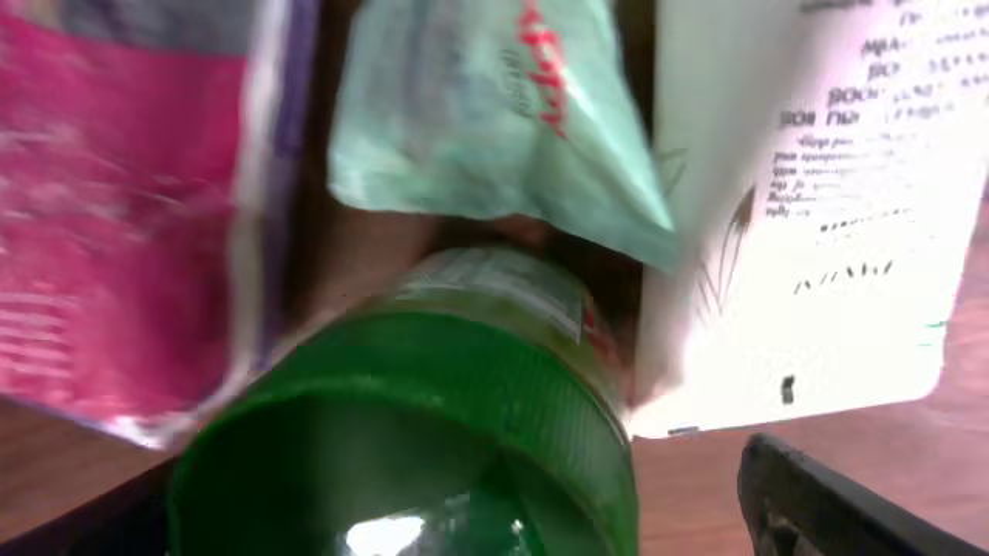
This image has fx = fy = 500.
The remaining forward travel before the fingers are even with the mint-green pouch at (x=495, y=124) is 17 mm.
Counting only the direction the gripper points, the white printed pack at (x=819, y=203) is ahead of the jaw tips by 10 mm.
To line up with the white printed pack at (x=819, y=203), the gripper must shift right.
